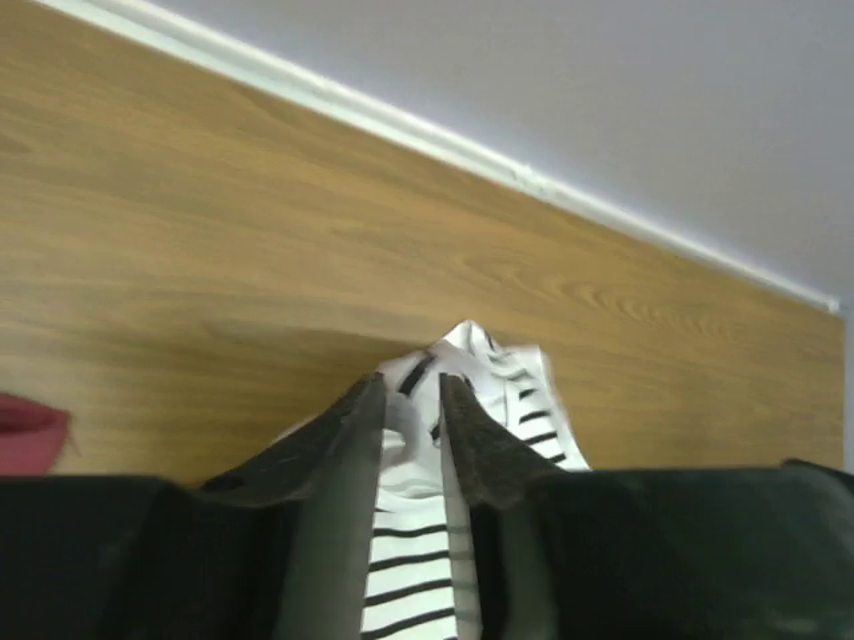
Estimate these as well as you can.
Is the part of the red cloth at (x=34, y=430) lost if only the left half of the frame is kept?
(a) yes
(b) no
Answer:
b
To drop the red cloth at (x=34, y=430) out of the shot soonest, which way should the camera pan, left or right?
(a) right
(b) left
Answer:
a
